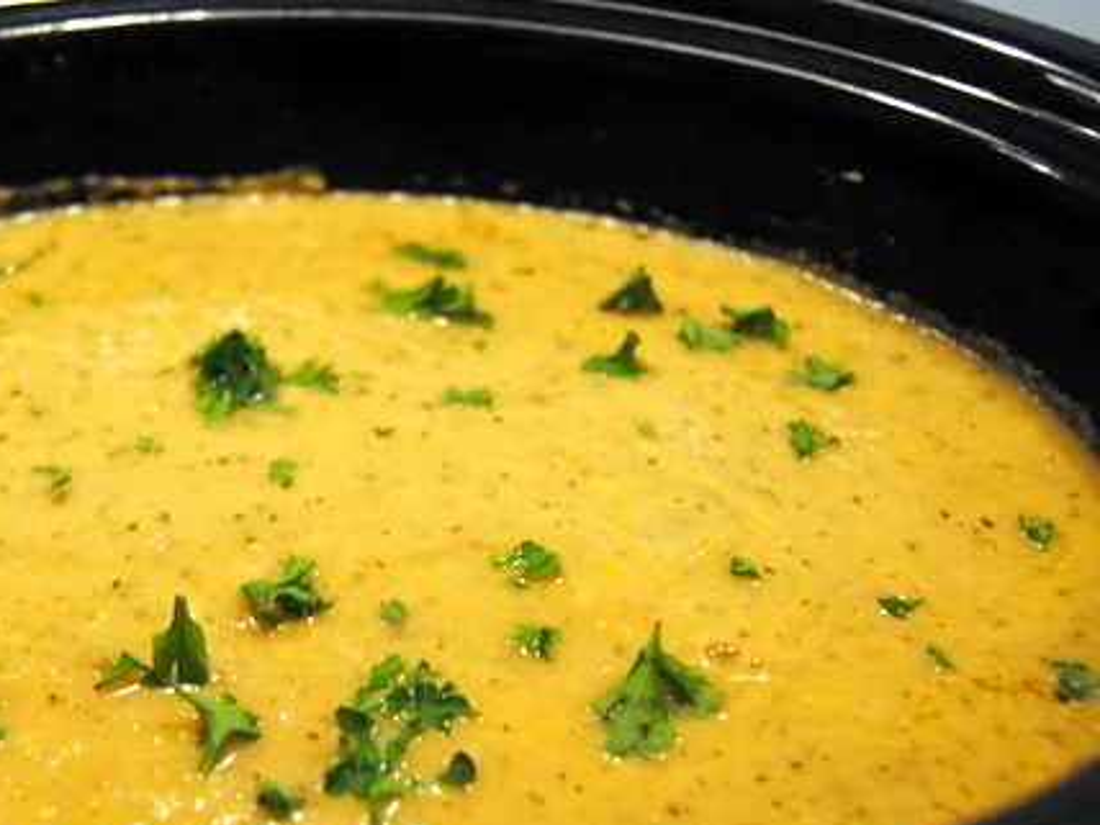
Prompt: What's the distance to the chopped parsley at (389,731) from the camera position, in centimeters?
Response: ~39.5 centimeters

